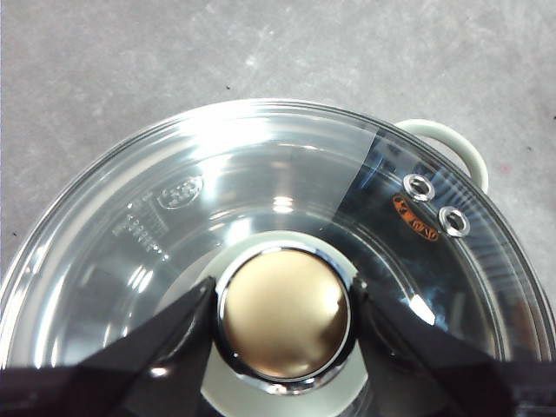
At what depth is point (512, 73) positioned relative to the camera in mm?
421

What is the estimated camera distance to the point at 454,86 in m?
0.410

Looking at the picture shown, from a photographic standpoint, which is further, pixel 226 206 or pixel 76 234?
pixel 226 206

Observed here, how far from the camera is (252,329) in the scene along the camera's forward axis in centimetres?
12.0

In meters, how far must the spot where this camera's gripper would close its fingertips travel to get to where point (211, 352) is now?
0.034

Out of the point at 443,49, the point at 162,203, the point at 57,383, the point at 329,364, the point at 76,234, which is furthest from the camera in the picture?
the point at 443,49

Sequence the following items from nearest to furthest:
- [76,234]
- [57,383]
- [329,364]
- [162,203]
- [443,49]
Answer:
[57,383]
[329,364]
[76,234]
[162,203]
[443,49]

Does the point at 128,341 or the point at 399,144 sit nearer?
the point at 128,341

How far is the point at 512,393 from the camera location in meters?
0.085

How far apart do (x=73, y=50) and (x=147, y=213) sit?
28.7 cm

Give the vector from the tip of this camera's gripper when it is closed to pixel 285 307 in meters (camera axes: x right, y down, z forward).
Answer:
(0.000, 0.004, -0.011)

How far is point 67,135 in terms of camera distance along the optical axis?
36.2 centimetres

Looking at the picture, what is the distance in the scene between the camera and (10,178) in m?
0.345

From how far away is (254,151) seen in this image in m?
0.211

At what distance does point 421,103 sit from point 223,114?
0.860ft

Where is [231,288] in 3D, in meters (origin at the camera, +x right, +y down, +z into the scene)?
(-0.017, 0.025, 0.125)

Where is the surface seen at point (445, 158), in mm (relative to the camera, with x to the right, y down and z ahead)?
(83, -26, 204)

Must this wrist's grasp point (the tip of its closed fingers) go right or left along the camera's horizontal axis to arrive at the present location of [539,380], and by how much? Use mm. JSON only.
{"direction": "right", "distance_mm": 51}

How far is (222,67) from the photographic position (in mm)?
399

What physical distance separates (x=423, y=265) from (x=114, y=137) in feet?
0.957

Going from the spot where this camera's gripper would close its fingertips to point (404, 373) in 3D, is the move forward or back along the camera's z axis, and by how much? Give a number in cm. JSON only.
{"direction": "back", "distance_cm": 2.7}

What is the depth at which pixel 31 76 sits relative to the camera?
1.266 ft

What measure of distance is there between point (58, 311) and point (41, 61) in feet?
1.045

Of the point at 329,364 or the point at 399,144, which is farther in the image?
the point at 399,144

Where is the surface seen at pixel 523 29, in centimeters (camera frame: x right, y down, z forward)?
(27.0, -20.3, 44.7)

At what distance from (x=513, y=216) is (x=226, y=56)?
316mm

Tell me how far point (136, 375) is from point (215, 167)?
138 millimetres
